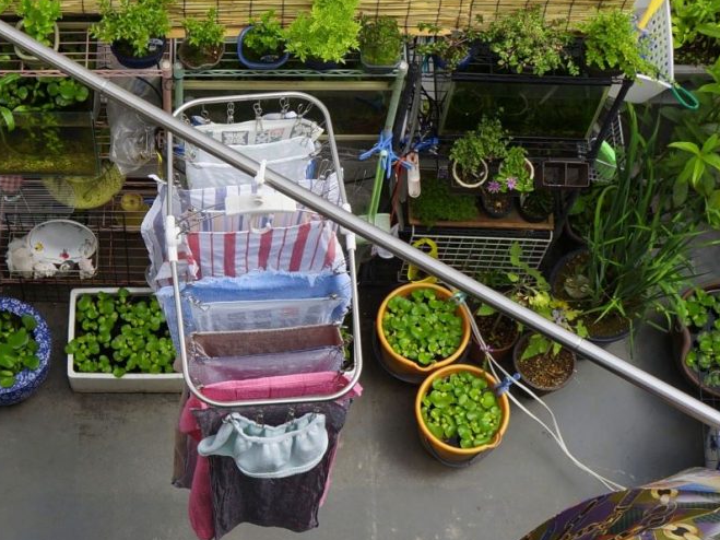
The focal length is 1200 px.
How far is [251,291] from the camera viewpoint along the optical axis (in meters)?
3.96

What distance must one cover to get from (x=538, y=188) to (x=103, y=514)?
220 centimetres

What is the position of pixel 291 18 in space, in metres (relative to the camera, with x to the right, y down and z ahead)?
(-0.25, -0.91, 4.35)

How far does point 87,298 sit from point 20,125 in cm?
97

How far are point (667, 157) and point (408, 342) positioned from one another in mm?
1343

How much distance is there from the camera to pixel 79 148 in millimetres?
4400

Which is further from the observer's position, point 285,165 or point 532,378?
point 532,378

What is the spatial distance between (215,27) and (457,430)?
6.28 feet

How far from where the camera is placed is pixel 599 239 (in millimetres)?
5091

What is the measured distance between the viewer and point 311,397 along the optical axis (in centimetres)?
372

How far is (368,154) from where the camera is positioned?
4.53 m

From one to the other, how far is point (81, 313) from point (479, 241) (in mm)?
1682

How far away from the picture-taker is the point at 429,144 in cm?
476

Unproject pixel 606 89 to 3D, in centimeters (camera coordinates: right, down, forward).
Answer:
(91, -68, 466)

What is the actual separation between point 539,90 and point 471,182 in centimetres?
47

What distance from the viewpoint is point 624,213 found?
199 inches

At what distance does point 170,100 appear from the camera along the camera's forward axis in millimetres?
4312

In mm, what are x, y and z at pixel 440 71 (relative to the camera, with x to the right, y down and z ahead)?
(292, -734, 4526)

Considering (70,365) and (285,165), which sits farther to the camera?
(70,365)

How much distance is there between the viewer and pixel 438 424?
499 cm

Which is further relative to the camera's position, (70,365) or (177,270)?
(70,365)
